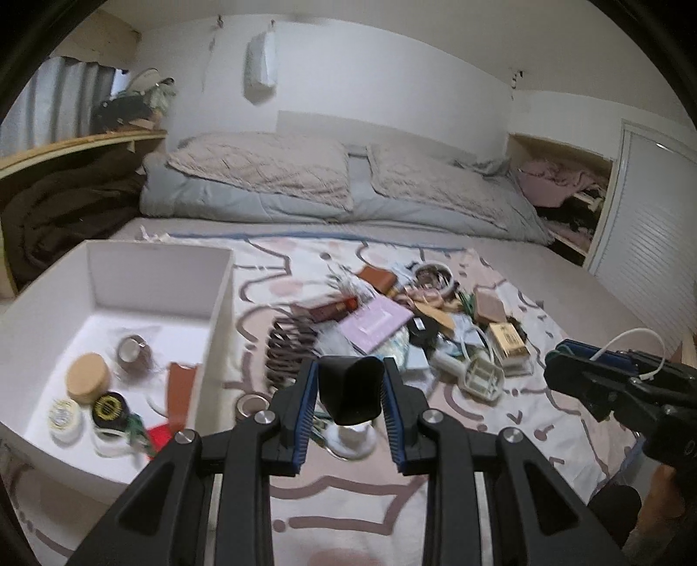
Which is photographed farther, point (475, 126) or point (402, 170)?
point (475, 126)

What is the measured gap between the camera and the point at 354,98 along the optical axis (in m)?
1.051

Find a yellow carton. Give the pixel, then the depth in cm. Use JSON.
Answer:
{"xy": [507, 341], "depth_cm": 36.5}

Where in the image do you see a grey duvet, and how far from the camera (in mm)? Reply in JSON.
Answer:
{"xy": [290, 207], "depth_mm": 854}

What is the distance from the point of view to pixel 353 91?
3.377 feet

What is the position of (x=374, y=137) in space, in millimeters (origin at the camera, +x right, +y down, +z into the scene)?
(146, -830, 1194)

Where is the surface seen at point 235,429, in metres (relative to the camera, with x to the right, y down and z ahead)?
(-0.035, 0.041, 0.072)

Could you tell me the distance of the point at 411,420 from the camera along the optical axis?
8.0 centimetres

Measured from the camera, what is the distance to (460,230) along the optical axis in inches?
41.06

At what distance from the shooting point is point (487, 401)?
1.012 feet

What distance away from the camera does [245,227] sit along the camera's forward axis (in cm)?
79.0

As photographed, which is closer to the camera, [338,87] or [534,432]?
[534,432]

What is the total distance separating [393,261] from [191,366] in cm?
50.6

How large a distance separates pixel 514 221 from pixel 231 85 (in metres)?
1.542

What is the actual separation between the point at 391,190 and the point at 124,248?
93.9 centimetres

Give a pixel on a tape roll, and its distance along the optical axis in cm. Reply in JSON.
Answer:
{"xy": [250, 404], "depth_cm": 23.7}

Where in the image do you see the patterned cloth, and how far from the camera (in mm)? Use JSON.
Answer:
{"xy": [349, 501], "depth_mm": 188}

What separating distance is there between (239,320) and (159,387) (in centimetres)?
16.6

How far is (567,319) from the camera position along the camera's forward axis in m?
0.544

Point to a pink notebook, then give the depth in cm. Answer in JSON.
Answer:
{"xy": [379, 321], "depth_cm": 36.7}

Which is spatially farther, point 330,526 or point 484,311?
point 484,311

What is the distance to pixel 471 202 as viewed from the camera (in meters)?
1.051

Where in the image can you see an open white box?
(222, 313)
